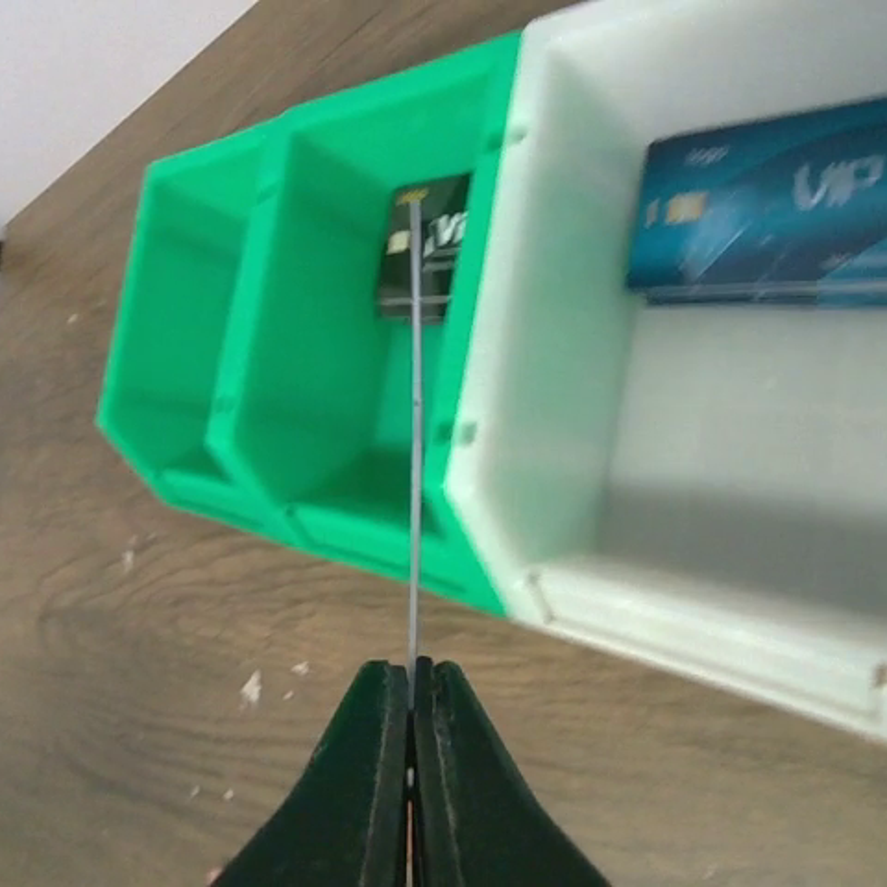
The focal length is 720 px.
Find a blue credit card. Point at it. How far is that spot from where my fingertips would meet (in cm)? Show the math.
Where the fingertips would meet: at (411, 703), depth ≈ 9.5 cm
Blue credit card: at (815, 207), depth ≈ 21.0 cm
Ahead = object depth − fingertip depth = 21.0 − 9.5 = 11.5 cm
Right of the fingertips ≈ 12.1 cm
Down from the fingertips ≈ -10.4 cm
Distance = √(ahead² + right² + down²) = √(11.5² + 12.1² + (-10.4)²) = 19.7 cm
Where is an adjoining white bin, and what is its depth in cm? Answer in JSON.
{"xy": [729, 498], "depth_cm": 22.9}
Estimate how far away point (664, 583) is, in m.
0.21
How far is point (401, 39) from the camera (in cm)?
37.7
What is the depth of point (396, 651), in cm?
31.8
